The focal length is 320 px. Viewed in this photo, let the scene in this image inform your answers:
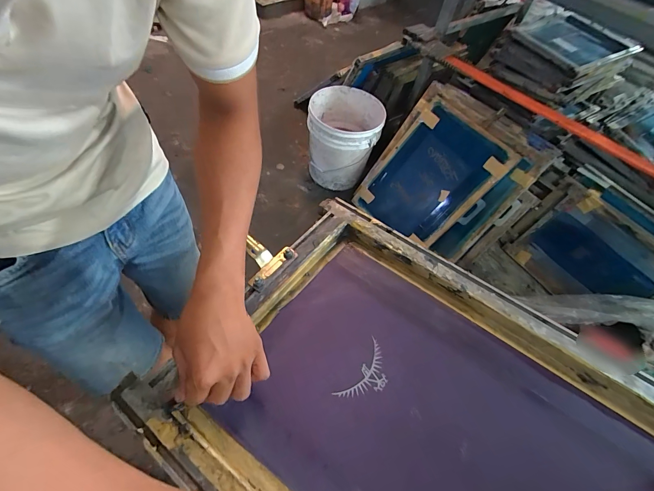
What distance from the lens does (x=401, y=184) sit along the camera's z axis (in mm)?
1367

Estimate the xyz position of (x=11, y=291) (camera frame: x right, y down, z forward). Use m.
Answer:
(-0.394, 0.057, 0.395)

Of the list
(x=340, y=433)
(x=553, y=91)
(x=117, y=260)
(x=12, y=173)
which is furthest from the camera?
(x=553, y=91)

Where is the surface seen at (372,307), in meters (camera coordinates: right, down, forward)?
(0.069, 0.092, 0.474)

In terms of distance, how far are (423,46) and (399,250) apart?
1.149 m

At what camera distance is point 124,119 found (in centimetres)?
40.7

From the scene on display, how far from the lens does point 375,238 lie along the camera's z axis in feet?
1.697

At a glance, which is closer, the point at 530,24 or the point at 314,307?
the point at 314,307

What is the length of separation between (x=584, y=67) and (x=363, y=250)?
4.895ft

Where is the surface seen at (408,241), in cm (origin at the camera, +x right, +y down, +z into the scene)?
(13.2, -0.6, 51.3)

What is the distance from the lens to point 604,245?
1.225 m

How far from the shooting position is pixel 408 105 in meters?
1.588

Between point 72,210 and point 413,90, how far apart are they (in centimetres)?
157.1

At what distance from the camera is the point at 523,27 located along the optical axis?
151.2 cm

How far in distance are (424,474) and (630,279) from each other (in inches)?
55.80

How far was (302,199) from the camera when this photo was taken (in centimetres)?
151.9

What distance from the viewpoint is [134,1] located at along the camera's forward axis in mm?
223

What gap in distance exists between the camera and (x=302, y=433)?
0.363m

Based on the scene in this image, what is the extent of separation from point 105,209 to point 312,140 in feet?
3.581

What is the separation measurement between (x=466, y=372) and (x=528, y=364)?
0.293 feet

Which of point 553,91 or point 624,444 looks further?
point 553,91

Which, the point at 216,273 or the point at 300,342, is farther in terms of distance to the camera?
the point at 300,342

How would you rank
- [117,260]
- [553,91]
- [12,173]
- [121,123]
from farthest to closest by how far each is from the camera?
1. [553,91]
2. [117,260]
3. [121,123]
4. [12,173]
